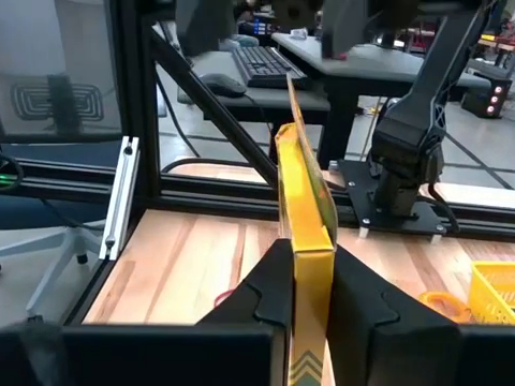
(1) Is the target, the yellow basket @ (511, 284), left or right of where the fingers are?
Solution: right
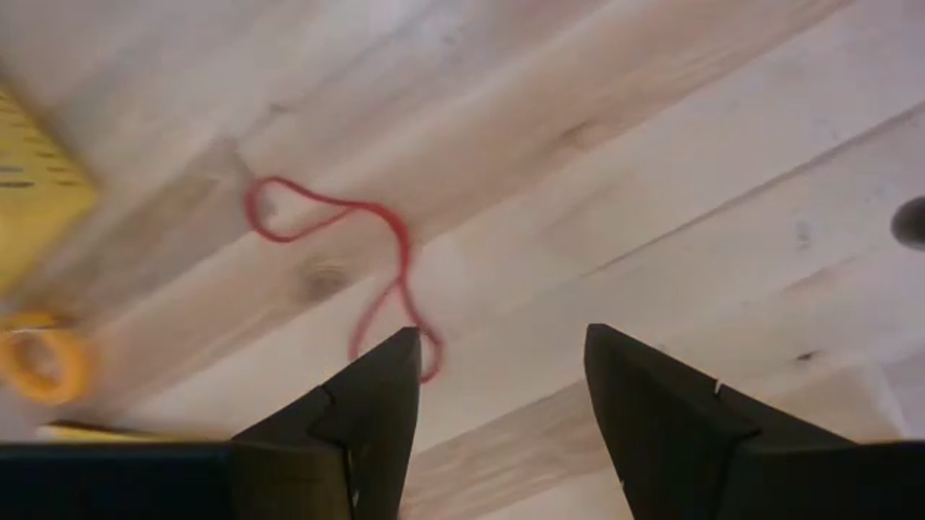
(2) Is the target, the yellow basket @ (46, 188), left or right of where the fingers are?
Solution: left
